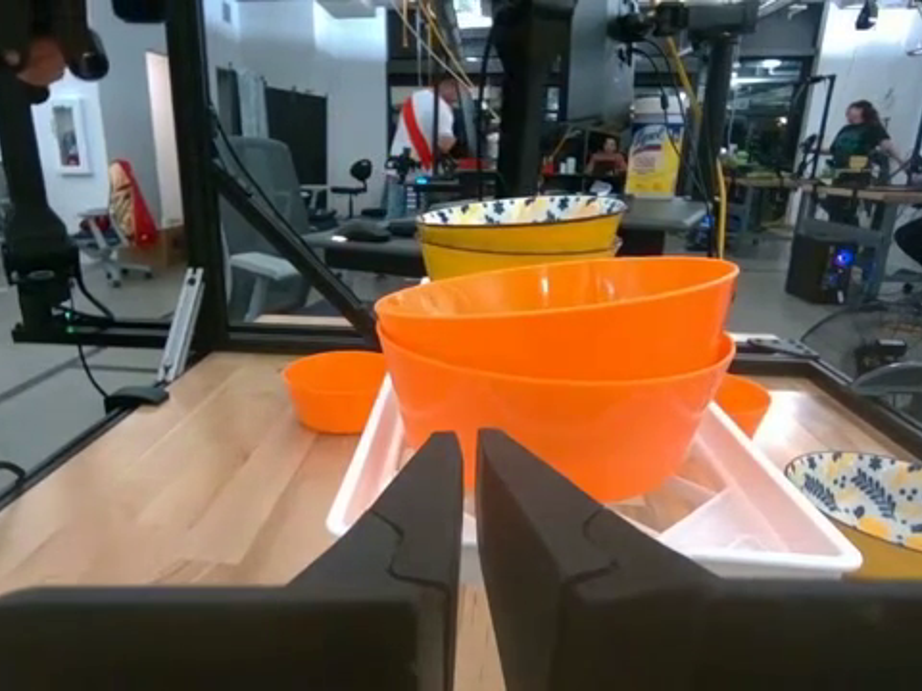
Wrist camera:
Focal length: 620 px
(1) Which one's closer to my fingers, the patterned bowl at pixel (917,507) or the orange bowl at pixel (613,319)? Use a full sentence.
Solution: The jaws are nearer to one of the patterned bowl at pixel (917,507) and the orange bowl at pixel (613,319), namely the orange bowl.
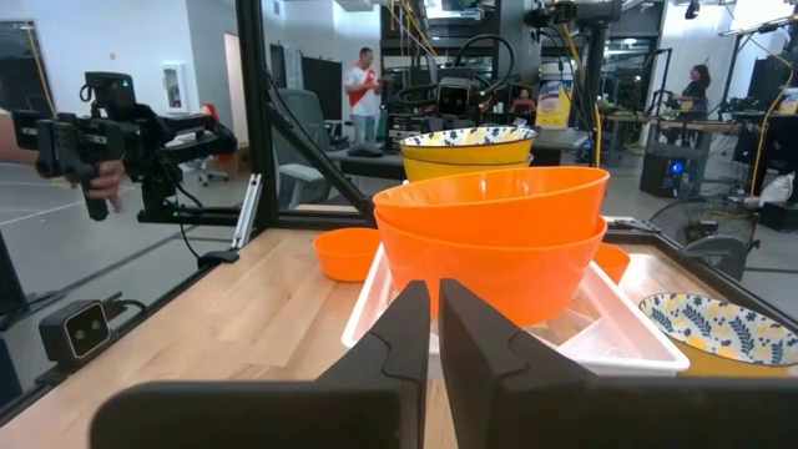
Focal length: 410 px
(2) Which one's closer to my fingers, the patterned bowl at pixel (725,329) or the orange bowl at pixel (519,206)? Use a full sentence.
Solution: The jaws are nearer to one of the patterned bowl at pixel (725,329) and the orange bowl at pixel (519,206), namely the orange bowl.
